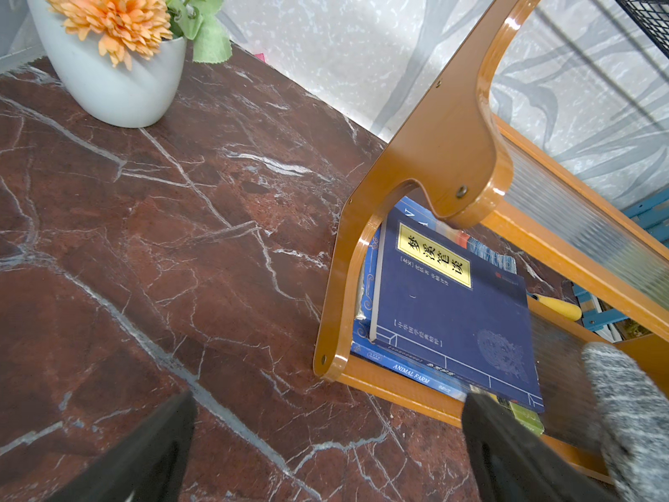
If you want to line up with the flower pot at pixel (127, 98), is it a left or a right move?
left
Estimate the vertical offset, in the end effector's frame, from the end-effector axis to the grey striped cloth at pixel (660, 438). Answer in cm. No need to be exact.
The gripper should go 14 cm down.
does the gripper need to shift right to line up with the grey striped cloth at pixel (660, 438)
Yes.
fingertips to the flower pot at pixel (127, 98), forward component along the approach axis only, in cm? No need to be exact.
Still 19 cm.
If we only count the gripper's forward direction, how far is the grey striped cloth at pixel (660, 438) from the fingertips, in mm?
77 mm or so.
